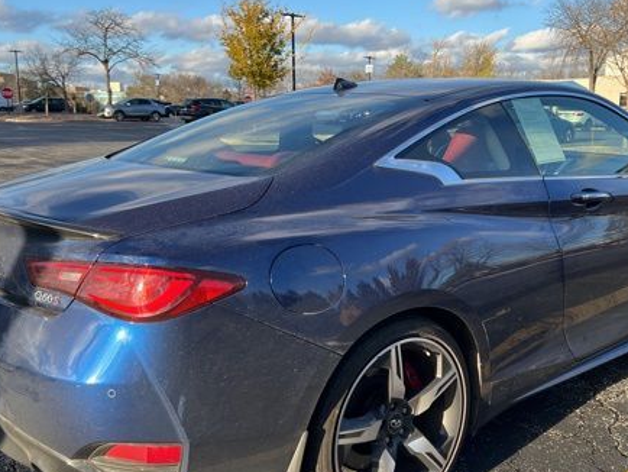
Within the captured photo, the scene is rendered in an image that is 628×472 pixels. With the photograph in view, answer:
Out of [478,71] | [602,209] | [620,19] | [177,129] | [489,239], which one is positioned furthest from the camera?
[478,71]

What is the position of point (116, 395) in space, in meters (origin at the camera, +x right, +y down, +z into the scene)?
(-0.52, 0.42, 1.89)

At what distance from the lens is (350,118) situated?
2823 millimetres

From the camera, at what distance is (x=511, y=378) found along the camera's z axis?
2.71 metres

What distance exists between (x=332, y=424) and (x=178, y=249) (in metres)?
0.73

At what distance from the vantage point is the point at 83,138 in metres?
25.4

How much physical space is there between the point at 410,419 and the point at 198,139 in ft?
5.04

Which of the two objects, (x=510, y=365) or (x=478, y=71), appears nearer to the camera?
(x=510, y=365)

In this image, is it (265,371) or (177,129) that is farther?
(177,129)

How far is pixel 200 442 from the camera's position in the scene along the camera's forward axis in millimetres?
1957

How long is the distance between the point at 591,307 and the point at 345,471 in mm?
1360

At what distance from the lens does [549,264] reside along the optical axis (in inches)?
108

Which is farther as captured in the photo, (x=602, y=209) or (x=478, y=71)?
(x=478, y=71)

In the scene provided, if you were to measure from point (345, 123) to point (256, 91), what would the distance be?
37625mm

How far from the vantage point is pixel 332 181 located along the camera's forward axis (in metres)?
2.34

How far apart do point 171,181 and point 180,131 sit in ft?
3.80

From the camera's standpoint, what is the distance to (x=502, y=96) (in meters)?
3.00

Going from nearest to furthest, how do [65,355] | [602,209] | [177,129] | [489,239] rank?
[65,355]
[489,239]
[602,209]
[177,129]

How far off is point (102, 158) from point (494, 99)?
1.76 metres

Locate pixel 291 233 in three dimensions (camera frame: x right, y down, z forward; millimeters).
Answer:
(-66, -6, 2115)

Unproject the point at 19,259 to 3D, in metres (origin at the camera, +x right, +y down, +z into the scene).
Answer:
(-0.90, 0.07, 2.23)

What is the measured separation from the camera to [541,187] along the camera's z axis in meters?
2.86

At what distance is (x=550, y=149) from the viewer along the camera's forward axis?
3.08m
